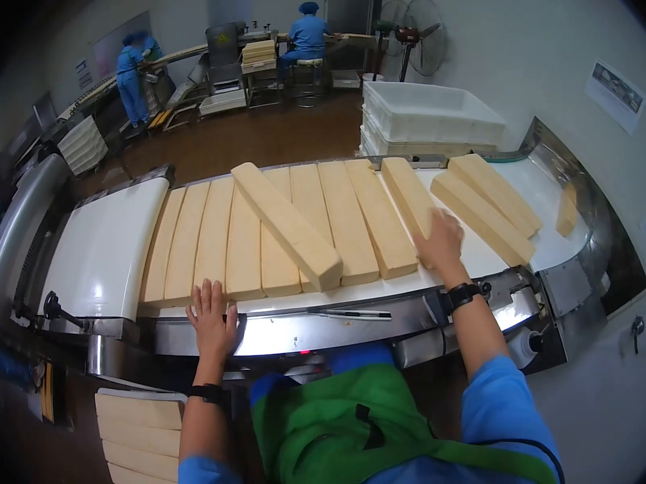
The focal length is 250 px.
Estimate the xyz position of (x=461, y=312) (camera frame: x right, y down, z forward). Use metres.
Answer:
(0.239, 0.121, 0.369)

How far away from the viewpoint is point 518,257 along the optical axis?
0.497 metres

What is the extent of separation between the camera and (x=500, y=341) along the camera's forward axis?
304mm

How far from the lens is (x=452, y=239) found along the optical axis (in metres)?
0.456

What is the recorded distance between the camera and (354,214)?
1.870 feet

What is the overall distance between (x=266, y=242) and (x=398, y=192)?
362 mm

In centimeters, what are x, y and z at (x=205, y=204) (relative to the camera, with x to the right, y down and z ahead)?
(-31.4, -10.1, 60.9)

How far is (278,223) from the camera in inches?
17.65

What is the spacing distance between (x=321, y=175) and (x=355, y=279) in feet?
1.016

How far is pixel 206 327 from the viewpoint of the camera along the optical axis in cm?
42.1

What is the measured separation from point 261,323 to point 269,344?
4.9 centimetres

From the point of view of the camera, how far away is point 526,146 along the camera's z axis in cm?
93.6

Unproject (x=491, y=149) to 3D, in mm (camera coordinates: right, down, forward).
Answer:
(934, -535, 1090)

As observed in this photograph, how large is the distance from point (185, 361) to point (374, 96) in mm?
1237

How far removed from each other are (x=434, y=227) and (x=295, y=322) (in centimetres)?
34.9

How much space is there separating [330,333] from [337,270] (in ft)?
0.434

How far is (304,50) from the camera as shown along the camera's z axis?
7.970 feet

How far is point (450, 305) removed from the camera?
1.295ft
